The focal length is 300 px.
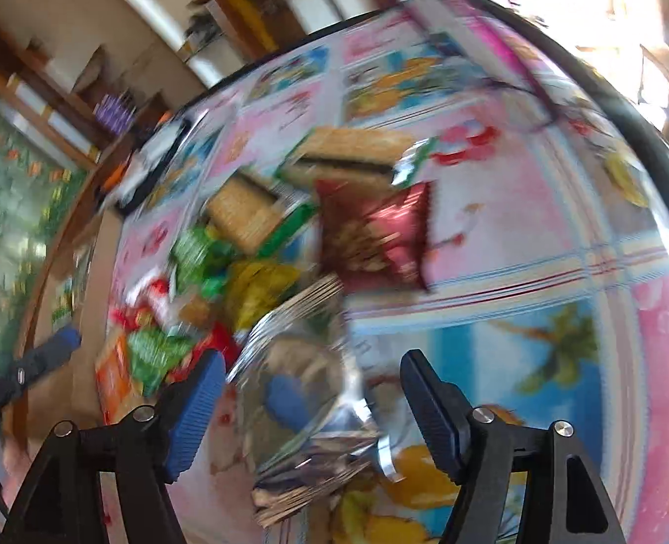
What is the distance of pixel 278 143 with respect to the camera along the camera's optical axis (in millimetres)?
262

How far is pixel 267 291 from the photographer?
14.7 centimetres

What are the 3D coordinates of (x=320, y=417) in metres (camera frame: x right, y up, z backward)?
(-0.004, -0.055, -0.105)

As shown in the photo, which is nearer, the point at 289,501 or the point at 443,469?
the point at 443,469

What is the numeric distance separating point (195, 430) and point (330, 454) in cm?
5.3

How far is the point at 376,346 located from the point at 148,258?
0.844 feet

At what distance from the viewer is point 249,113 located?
333 millimetres

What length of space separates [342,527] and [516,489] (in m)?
0.08

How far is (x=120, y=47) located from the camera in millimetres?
1006

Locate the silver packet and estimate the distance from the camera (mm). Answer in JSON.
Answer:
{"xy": [312, 406], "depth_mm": 109}

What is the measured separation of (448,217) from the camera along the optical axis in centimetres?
14.9

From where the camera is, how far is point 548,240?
0.375 feet

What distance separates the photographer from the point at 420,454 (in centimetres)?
10.4

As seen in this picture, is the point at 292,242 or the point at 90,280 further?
the point at 90,280

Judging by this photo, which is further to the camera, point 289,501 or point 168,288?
point 168,288

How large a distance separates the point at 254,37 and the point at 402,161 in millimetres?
1421

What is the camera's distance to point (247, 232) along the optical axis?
0.613ft

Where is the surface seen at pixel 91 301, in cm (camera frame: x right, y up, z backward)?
(-25.9, -3.2, -24.7)
